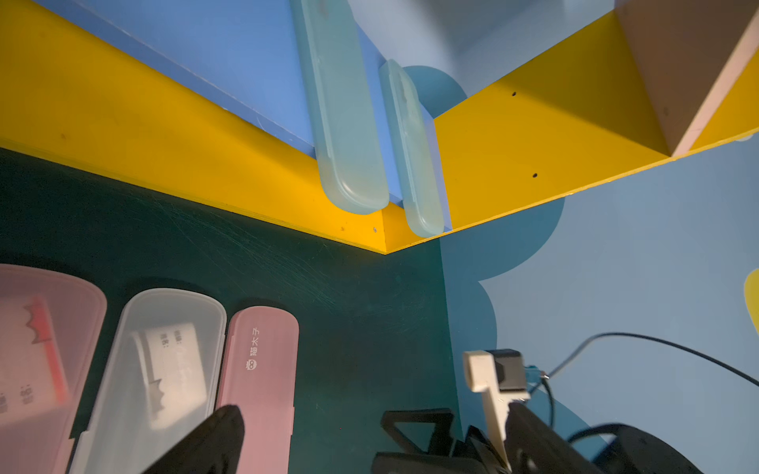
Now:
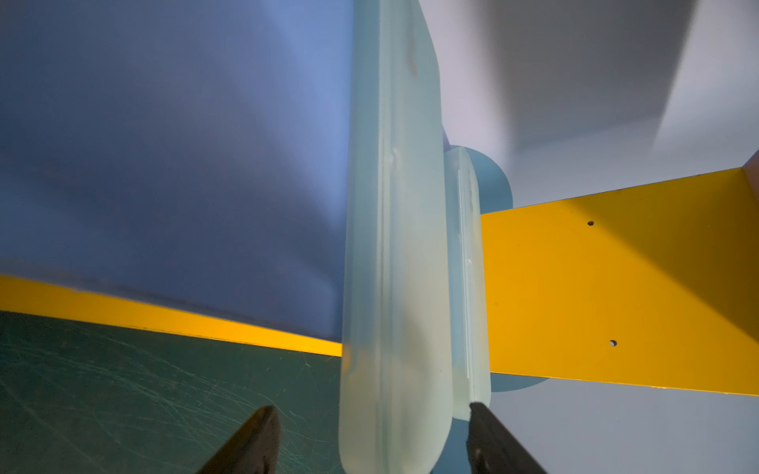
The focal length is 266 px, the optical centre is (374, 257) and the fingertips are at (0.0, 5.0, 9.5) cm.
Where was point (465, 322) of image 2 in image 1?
[406, 167]
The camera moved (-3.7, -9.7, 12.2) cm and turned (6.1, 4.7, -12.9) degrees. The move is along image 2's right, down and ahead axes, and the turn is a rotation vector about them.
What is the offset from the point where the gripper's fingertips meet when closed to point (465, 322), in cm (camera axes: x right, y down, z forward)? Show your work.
In image 1: (406, 167)
Lens distortion: small, but non-square pixels can throw off triangulation
Estimated depth ~ 19.3 cm
Right of the camera ~ 6.6 cm
Down from the camera ~ 4.4 cm
Offset = (right, down, depth) - fingertips = (6.6, 4.4, 19.3) - (0.0, 5.0, 9.5) = (6.6, -0.6, 9.8) cm
Between the fingers? no
